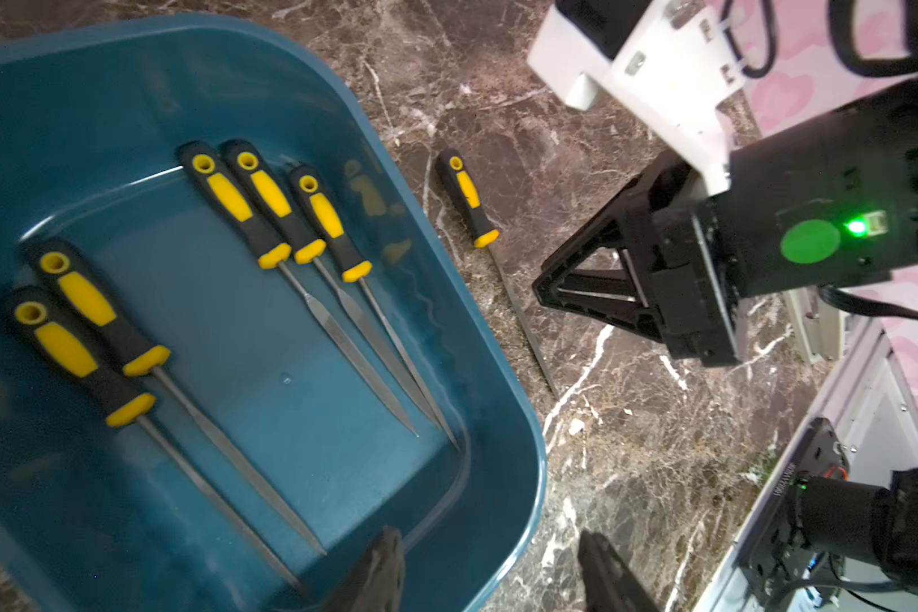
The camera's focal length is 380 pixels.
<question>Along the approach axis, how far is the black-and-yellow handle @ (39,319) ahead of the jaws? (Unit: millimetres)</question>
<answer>The black-and-yellow handle @ (39,319): 74 millimetres.</answer>
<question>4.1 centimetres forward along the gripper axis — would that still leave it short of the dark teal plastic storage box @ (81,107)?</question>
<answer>yep</answer>
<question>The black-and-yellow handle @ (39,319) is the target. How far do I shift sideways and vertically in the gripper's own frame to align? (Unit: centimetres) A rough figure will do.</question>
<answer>It's 18 centimetres to the left and 3 centimetres up in the gripper's frame.</answer>
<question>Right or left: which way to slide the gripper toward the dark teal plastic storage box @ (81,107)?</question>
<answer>I'd say left.</answer>
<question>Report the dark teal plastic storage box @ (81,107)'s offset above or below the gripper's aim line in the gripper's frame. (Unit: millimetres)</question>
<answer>It's 96 millimetres up in the gripper's frame.</answer>
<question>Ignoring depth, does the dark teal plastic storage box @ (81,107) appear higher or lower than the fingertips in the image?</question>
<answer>The dark teal plastic storage box @ (81,107) is higher in the image.</answer>
